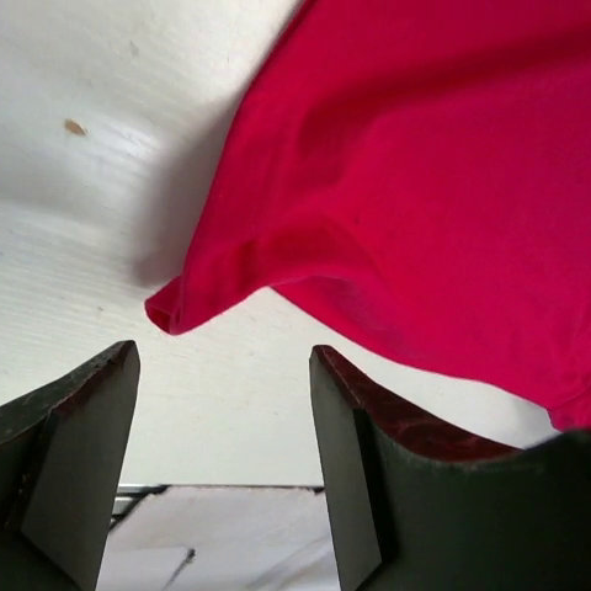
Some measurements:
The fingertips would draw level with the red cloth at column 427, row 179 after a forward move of ninety-five millimetres.
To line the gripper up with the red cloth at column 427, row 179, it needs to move eighty-eight millimetres right.
